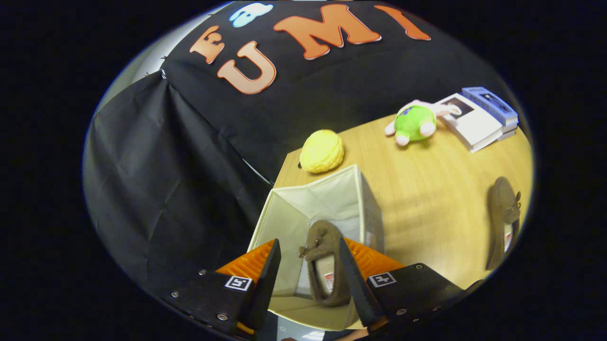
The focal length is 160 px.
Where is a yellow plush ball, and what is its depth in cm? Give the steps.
Position in the image: (321, 157)
Edges: (301, 151), (343, 151)
Size in pixels = 343 - 301 = 42 px
Actual size ~ 13.8 cm
Distance = focal length * actual size / size in pixels = 160 * 13.8 / 42 = 52.6 cm
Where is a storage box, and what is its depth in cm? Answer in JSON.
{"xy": [335, 199], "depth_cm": 30.1}
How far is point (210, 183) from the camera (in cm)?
75.1
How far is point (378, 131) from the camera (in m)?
0.528
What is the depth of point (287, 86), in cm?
60.1
